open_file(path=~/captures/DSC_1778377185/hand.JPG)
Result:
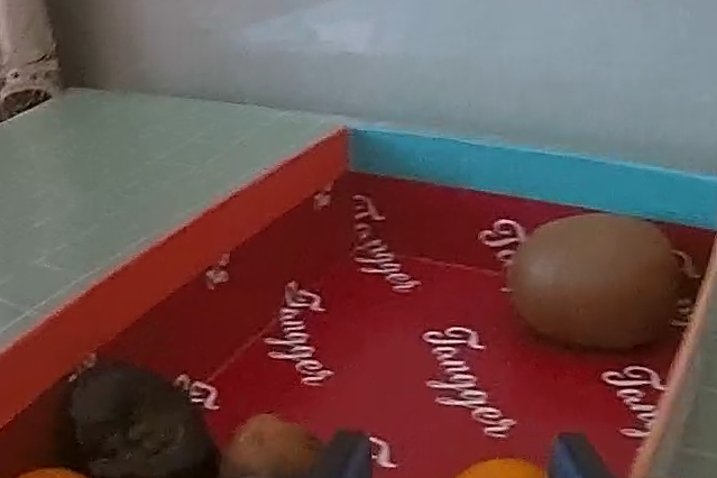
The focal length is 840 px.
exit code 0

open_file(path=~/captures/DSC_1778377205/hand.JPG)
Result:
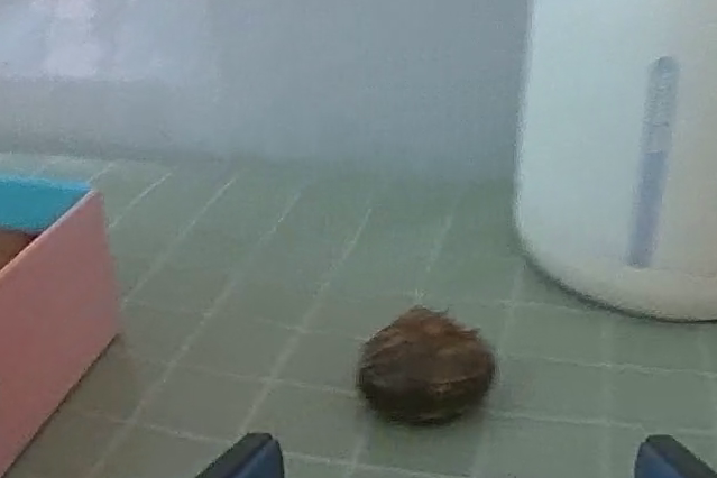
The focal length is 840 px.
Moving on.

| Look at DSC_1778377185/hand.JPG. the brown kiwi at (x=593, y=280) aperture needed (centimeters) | 6.2 |
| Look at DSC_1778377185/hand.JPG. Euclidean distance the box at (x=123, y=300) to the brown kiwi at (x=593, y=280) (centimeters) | 15.6 |
